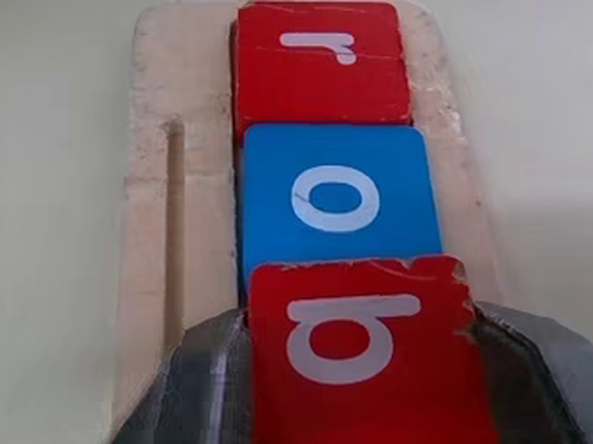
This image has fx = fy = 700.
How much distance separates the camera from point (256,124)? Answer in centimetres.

12.0

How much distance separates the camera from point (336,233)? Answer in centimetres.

10.8

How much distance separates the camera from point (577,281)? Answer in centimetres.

11.7

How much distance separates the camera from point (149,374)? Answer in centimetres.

10.0

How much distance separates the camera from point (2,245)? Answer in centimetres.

11.5

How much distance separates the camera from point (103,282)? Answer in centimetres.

11.2

